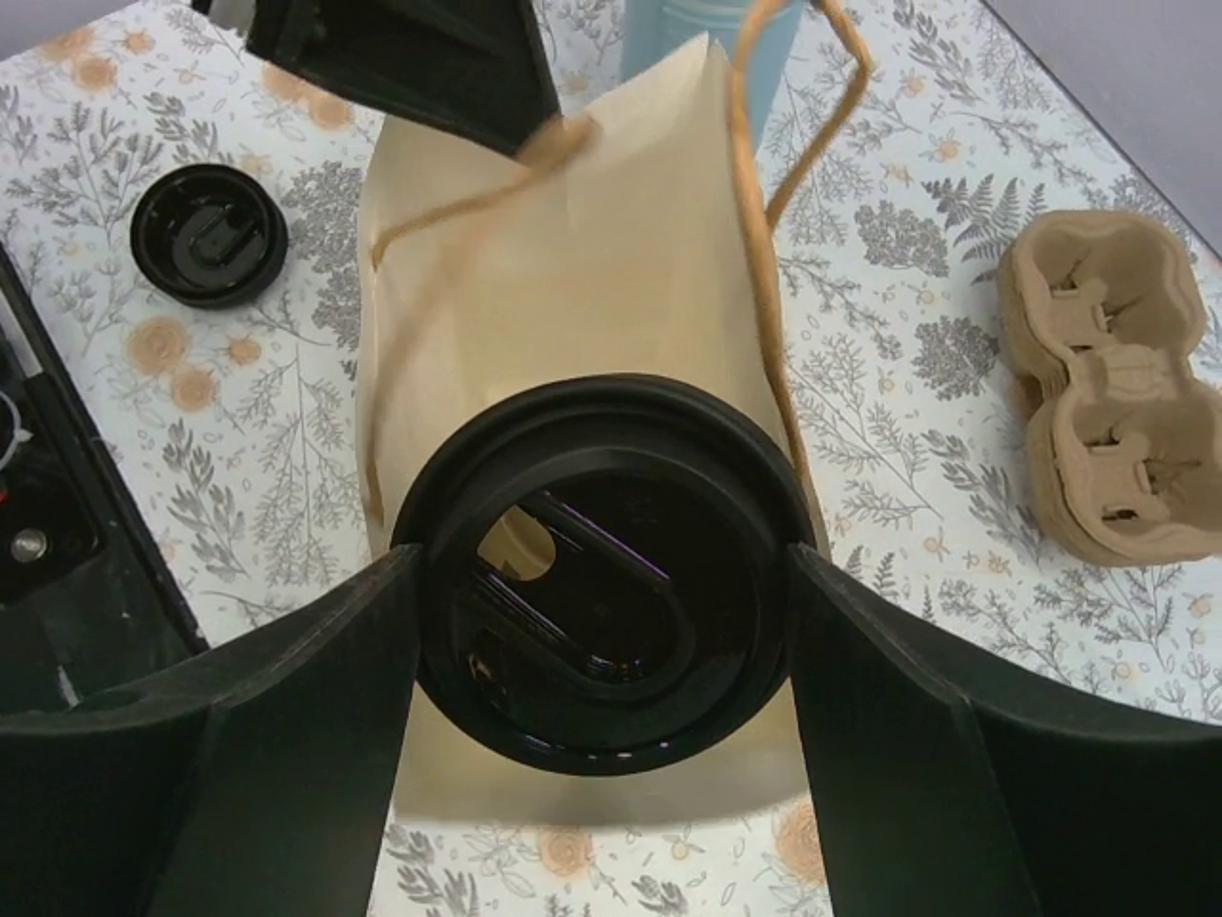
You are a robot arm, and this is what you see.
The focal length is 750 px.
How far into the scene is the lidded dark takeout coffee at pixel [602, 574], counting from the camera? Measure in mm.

Somewhere near 143 mm.

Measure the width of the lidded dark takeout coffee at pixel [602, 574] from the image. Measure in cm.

It's about 7.3 cm across.

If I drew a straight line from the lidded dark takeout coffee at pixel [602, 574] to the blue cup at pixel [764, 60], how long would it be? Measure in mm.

It comes to 394 mm.

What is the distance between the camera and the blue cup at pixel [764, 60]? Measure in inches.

Around 16.9 in.

